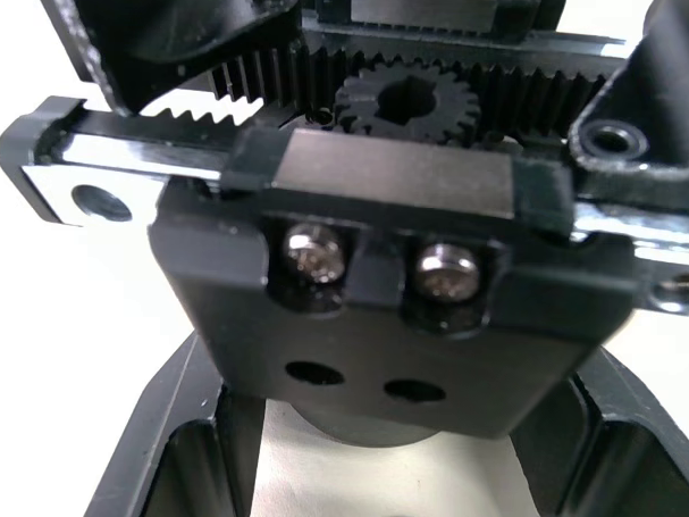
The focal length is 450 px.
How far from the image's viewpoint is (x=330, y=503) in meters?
0.089

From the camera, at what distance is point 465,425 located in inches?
2.37

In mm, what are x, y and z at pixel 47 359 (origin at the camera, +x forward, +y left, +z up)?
(102, 69, -23)

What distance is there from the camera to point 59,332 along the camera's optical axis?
0.106m

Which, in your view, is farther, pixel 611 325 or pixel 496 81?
pixel 496 81

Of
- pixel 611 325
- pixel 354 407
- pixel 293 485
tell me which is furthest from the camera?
pixel 293 485

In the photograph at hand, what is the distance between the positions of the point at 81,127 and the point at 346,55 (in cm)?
4.0

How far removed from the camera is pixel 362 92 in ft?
0.208

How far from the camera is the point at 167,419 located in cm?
6.0

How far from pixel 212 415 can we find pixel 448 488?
0.053m

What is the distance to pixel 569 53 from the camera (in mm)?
69

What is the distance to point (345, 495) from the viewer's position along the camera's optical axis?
89 mm

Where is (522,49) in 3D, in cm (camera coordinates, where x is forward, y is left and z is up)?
(7.0, -2.8, 3.3)

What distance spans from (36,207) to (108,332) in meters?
0.050

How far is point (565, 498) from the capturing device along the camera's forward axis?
0.067 m

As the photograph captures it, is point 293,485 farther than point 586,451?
Yes

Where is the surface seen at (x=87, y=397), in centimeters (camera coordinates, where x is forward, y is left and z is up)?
(9.7, 5.6, -3.0)

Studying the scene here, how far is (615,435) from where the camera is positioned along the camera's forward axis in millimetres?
61

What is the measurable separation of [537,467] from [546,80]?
61 millimetres

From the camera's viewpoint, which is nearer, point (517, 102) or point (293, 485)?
point (517, 102)

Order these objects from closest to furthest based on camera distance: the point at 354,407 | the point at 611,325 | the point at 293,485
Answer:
the point at 611,325, the point at 354,407, the point at 293,485

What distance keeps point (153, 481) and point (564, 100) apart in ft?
0.250

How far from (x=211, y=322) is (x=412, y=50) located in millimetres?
50
